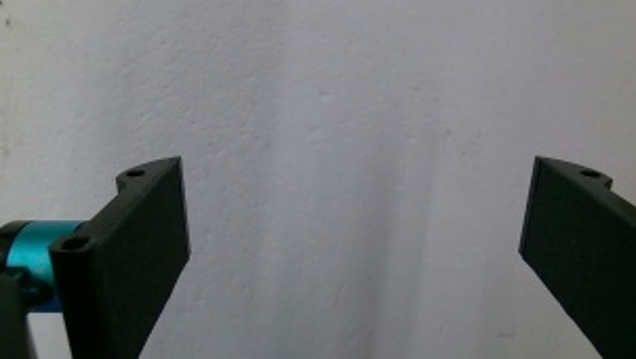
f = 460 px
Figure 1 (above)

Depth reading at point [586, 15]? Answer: 17.5 cm.
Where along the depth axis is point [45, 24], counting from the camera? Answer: 17.6 cm.
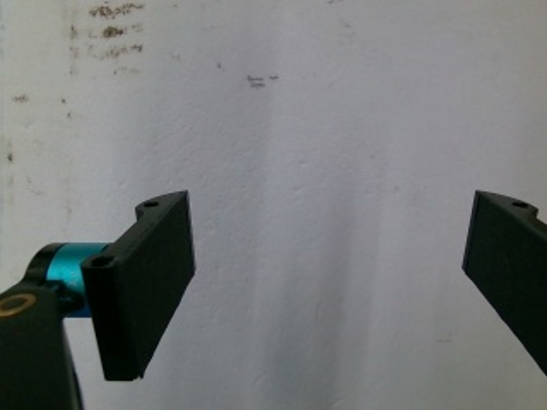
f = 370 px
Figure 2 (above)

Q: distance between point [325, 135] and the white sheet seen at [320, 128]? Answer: 0.4 cm.
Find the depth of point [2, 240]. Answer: 20.7 cm.
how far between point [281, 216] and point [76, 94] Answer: 12.7 cm.
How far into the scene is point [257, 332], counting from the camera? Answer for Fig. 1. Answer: 17.8 cm.
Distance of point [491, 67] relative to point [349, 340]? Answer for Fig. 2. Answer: 15.9 cm.
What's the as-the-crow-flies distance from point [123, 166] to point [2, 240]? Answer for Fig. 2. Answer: 7.7 cm.
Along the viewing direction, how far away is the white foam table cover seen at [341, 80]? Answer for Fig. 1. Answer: 17.6 cm.
